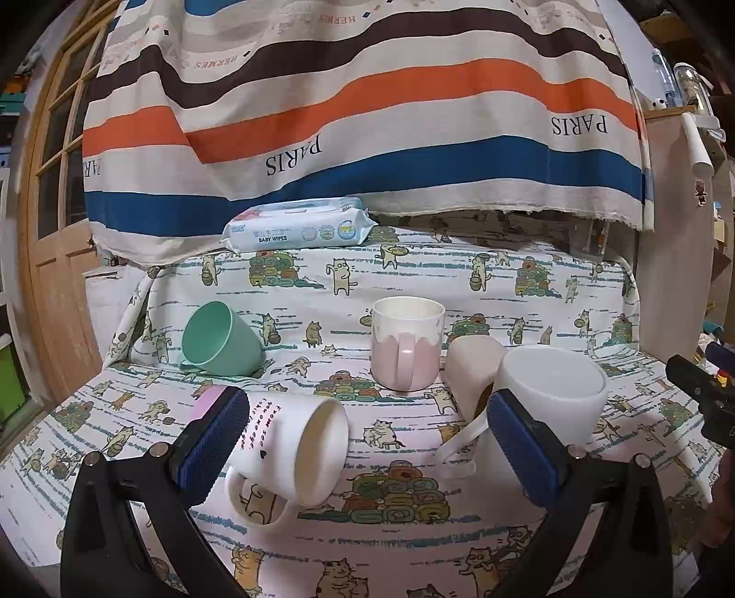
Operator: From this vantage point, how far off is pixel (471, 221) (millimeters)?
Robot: 521mm
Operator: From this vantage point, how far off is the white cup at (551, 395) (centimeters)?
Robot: 11.4cm
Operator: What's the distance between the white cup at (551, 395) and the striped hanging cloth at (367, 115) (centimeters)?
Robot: 43.2cm
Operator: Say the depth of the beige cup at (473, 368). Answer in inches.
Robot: 9.7in
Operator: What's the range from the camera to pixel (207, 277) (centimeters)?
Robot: 37.2cm
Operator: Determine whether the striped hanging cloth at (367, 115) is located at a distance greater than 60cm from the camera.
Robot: No
